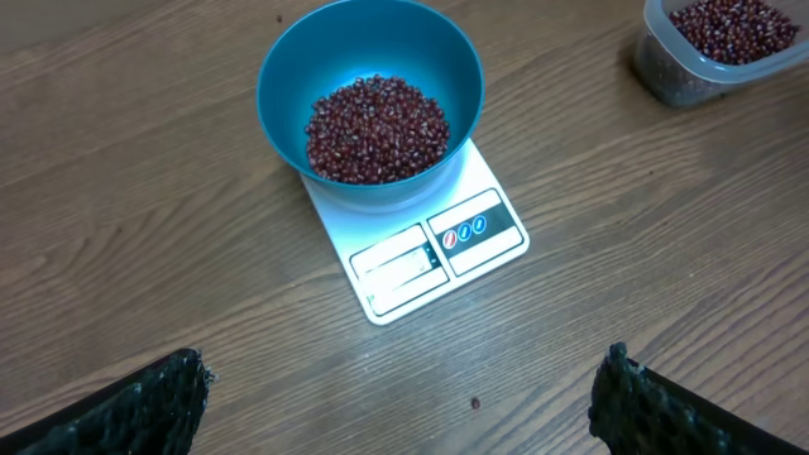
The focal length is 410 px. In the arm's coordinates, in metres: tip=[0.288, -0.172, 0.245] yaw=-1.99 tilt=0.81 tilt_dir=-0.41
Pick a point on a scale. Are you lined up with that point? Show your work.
Scale: pixel (436, 247)
Spot straight below the gripper: (406, 380)
Offset right in the picture ≈ 0.024 m
Offset up in the picture ≈ 0.106 m
Picture right, in the arm's axes = (cos(yaw), sin(yaw)) = (cos(-1.99), sin(-1.99)) = (-0.407, -0.913)
Picture up, in the arm's axes = (-sin(yaw), cos(yaw)) = (0.913, -0.407)
Move = offset right × picture right + offset up × picture up = 0.024 × (-0.407, -0.913) + 0.106 × (0.913, -0.407) = (0.087, -0.065) m
Goal = tip + move = (0.288, -0.172) + (0.087, -0.065) = (0.375, -0.237) m
Distance to move = √(0.087² + (-0.065)²) = 0.109 m
Lined up (within 0.02 m)? 0.109 ≥ 0.02, so no
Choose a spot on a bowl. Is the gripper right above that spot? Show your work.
Bowl: pixel (292, 76)
Spot straight below the gripper: (406, 380)
Offset right in the picture ≈ -0.096 m
Offset up in the picture ≈ 0.233 m
Picture right, in the arm's axes = (cos(yaw), sin(yaw)) = (cos(-1.99), sin(-1.99)) = (-0.407, -0.913)
Picture up, in the arm's axes = (-sin(yaw), cos(yaw)) = (0.913, -0.407)
Move = offset right × picture right + offset up × picture up = -0.096 × (-0.407, -0.913) + 0.233 × (0.913, -0.407) = (0.252, -0.007) m
Goal = tip + move = (0.288, -0.172) + (0.252, -0.007) = (0.540, -0.179) m
Distance to move = √(0.252² + (-0.007)²) = 0.252 m
Lined up (within 0.02 m)? 0.252 ≥ 0.02, so no
